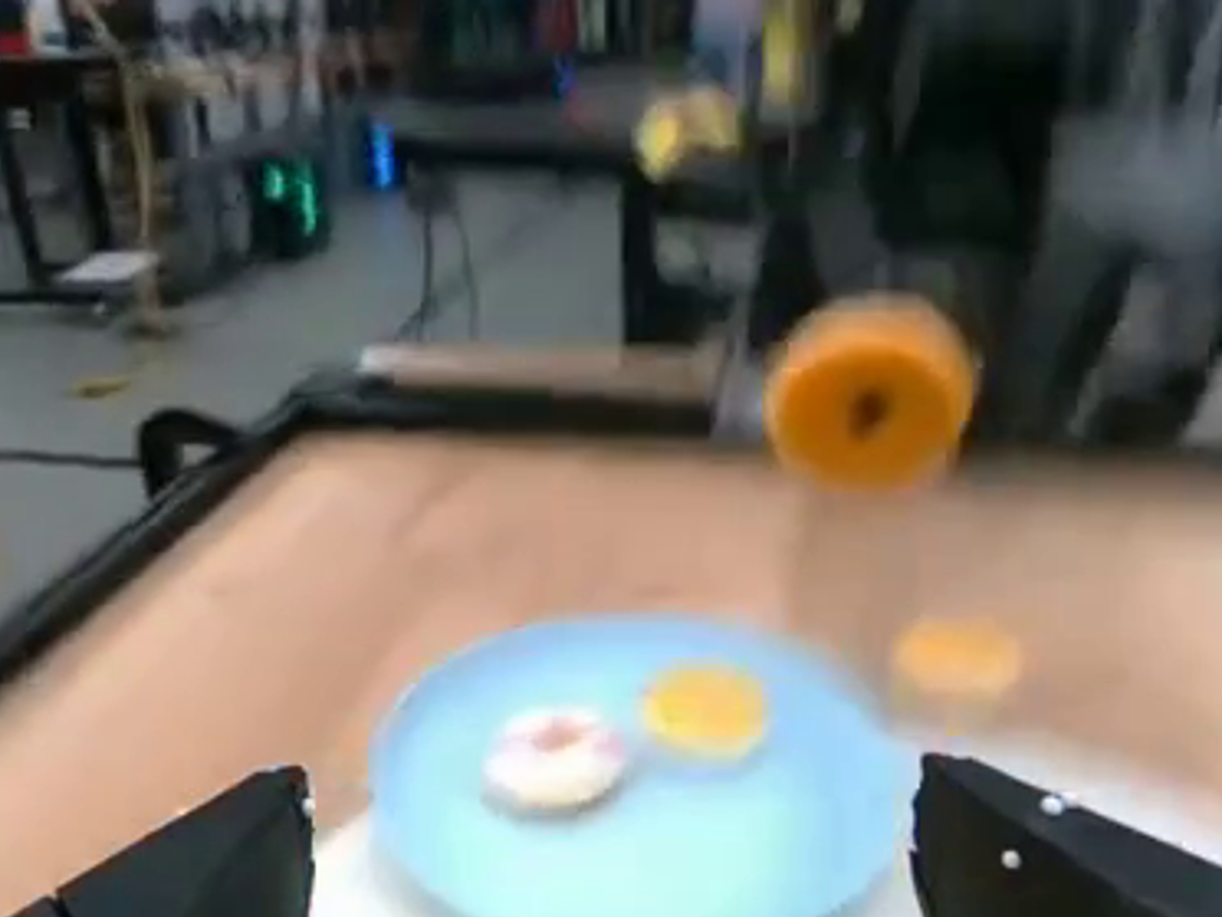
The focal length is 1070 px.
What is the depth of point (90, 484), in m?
2.749
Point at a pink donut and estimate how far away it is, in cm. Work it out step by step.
Position in the image: (553, 764)
Edge pixels: (484, 764), (625, 764)
Apparent size = 625 - 484 = 141 px
Real size ≈ 5.2 cm
Distance = focal length * real size / apparent size = 1070 * 5.2 / 141 = 39.5 cm
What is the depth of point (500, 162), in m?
1.118
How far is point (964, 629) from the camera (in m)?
0.478
